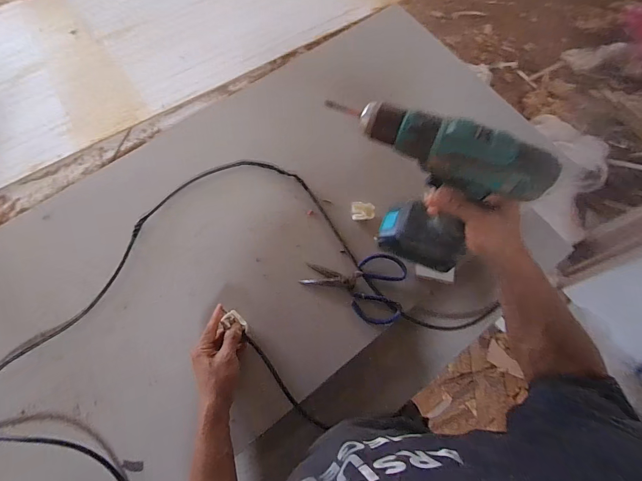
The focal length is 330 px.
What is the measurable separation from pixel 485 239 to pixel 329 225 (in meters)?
0.33

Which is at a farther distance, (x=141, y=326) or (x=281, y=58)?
(x=281, y=58)

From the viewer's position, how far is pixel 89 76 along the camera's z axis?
813mm

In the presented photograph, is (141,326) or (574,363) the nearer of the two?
(574,363)

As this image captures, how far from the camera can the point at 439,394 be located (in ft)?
4.45

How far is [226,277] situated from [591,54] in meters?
2.37

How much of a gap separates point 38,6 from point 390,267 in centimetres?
111.7

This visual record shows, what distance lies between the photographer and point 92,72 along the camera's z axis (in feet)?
2.68

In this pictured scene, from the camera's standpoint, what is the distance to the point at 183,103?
810mm

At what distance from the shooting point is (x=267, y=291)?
62.6cm

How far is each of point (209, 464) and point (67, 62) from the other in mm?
960

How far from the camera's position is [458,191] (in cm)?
35.0

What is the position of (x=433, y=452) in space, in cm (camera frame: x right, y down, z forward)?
(10.3, 19.4, 30.6)

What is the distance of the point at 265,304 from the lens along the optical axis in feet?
2.02

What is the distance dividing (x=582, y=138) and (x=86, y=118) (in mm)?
1957

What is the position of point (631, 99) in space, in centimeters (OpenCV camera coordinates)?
(170.8, -77.6, 184.3)

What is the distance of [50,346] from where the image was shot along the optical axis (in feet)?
1.90

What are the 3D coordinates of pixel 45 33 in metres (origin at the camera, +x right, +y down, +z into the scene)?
(-0.703, -0.529, 0.855)

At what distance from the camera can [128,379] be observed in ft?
1.88

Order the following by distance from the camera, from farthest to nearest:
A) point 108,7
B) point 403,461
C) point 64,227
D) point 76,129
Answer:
1. point 108,7
2. point 76,129
3. point 64,227
4. point 403,461

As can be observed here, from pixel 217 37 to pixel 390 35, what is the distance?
0.44 metres

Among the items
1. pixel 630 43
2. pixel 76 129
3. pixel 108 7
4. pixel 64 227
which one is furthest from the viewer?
pixel 630 43

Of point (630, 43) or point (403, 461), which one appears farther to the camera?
point (630, 43)
